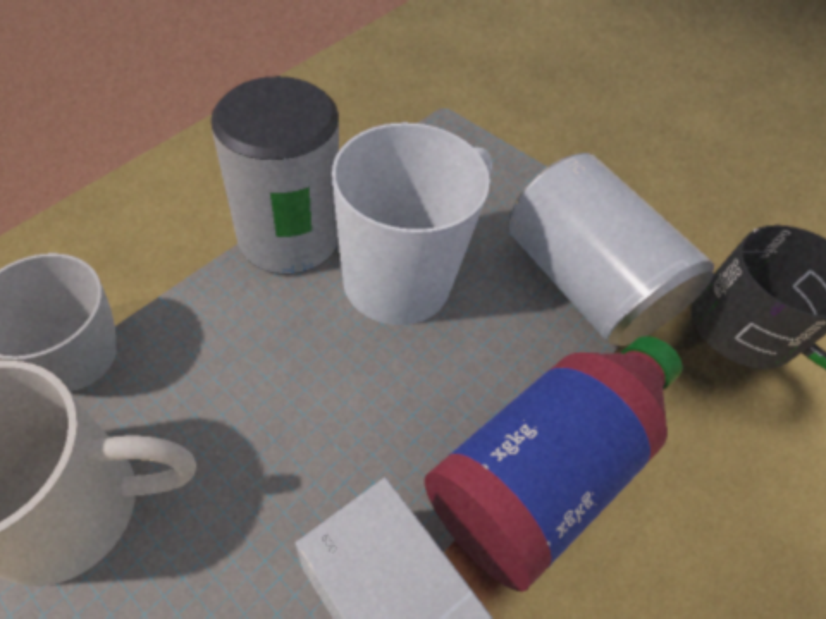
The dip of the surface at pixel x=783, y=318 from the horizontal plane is 90 deg.
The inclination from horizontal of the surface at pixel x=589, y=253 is 55 deg.
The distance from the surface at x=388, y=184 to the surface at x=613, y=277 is 150 mm.
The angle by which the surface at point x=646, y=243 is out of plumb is 78 deg.
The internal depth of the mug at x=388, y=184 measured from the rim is 90 mm.
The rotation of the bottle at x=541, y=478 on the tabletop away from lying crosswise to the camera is 43 deg.
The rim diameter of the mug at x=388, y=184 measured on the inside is 84 mm.
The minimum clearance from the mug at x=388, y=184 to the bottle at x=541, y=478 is 79 mm.
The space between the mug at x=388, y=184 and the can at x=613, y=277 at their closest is 21 mm.
